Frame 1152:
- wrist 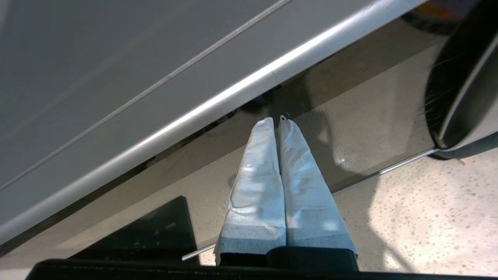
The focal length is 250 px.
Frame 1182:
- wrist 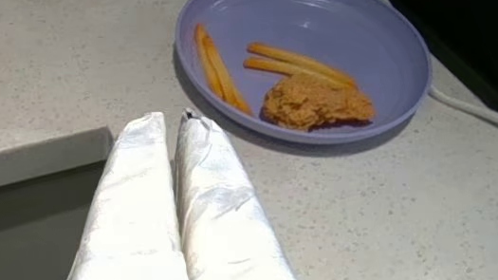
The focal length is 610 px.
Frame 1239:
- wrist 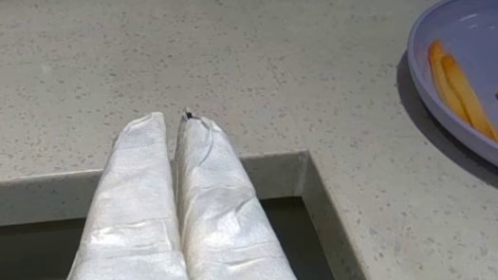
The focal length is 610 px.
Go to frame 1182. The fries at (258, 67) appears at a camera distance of 50 cm.
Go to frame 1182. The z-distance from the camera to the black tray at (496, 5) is 52 cm.
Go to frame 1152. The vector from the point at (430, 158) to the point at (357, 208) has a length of 11 cm.
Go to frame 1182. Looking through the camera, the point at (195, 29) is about 51 cm away.
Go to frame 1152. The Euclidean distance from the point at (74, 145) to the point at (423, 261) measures 35 cm.
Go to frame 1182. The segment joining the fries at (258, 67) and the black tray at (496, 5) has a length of 18 cm.
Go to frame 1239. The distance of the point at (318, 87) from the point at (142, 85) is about 11 cm.
